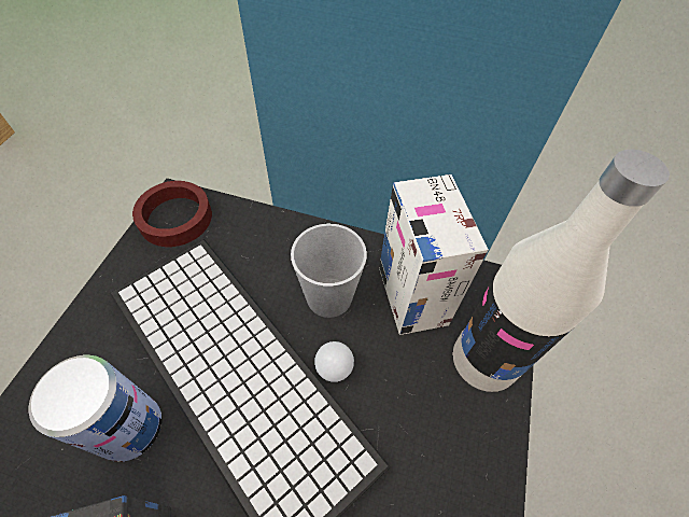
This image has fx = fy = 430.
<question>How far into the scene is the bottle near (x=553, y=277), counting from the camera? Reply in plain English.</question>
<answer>I'd estimate 30.7 cm.</answer>
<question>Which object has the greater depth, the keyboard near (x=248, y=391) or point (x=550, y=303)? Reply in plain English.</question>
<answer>I think the keyboard near (x=248, y=391).</answer>
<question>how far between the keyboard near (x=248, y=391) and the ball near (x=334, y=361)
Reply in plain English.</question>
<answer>~9.7 cm</answer>
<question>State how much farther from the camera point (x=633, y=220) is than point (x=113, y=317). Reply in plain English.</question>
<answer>Around 129.7 cm, I think.</answer>
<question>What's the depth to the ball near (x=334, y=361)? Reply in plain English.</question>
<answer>It's about 44.5 cm away.</answer>
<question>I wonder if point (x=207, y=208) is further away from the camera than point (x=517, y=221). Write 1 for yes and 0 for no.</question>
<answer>0</answer>
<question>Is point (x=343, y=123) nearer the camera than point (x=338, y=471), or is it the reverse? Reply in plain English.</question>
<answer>Pretty sure it's point (x=338, y=471).</answer>
